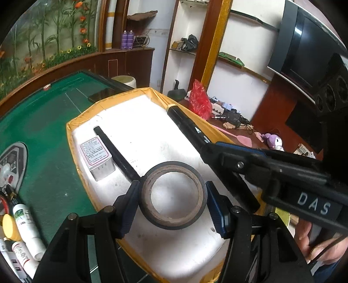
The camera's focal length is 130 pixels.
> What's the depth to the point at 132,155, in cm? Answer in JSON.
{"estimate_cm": 19.3}
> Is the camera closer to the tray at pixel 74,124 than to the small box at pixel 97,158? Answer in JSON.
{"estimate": false}
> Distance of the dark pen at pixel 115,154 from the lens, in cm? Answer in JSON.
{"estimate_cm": 17.8}
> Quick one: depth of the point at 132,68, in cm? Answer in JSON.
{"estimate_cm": 125.6}
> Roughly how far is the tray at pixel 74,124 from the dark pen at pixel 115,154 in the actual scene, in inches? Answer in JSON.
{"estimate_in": 4.2}
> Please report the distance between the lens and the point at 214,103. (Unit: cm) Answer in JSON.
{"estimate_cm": 111.2}
